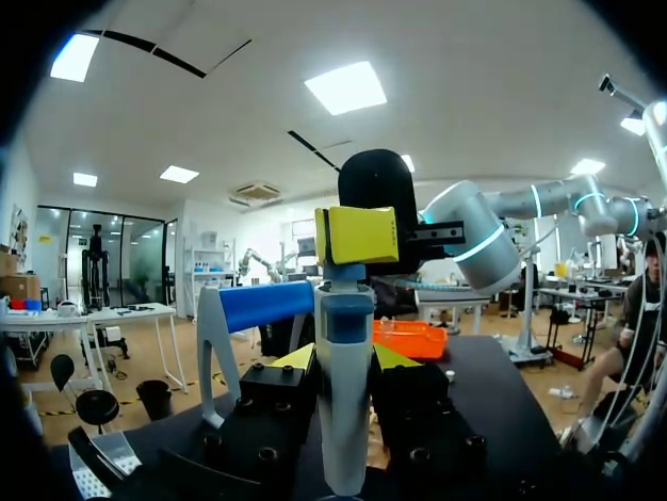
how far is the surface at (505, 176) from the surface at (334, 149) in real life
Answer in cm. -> roughly 312.8 centimetres
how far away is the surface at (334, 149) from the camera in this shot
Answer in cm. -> About 288.3 centimetres.
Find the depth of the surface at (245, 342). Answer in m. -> That's 2.877 metres.
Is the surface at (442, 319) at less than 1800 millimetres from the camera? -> Nope.
